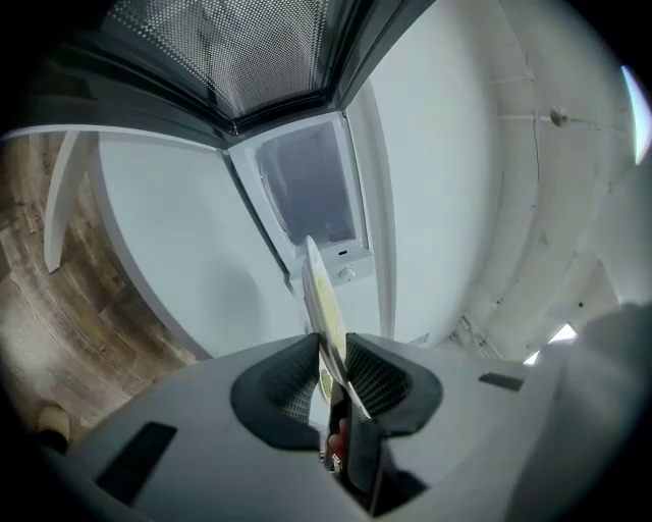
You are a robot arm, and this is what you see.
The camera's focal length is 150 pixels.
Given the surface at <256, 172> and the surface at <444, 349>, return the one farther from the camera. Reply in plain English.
The farther one is the surface at <444, 349>.
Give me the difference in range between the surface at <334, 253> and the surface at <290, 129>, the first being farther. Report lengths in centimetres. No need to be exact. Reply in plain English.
19 cm behind.
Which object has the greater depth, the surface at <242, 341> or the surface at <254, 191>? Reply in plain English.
The farther one is the surface at <254, 191>.
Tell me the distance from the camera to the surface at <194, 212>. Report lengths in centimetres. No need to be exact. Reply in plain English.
I'd estimate 15 cm.
